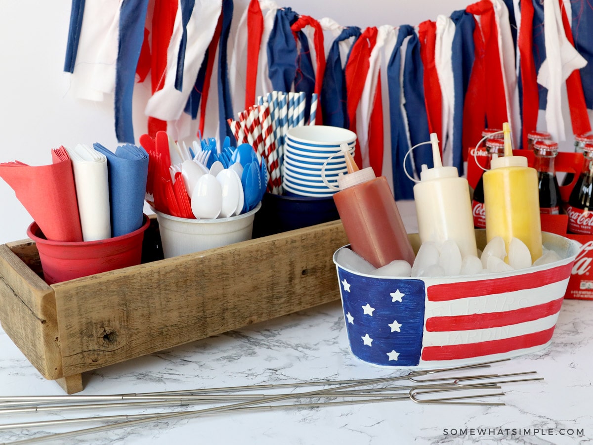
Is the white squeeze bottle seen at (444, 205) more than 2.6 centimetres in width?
Yes

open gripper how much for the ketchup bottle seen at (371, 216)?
About 5.7 centimetres

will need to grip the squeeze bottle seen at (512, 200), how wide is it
About 5.8 centimetres

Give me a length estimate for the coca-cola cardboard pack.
About 22.2 centimetres

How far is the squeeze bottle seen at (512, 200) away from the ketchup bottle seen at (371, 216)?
About 16.1 centimetres

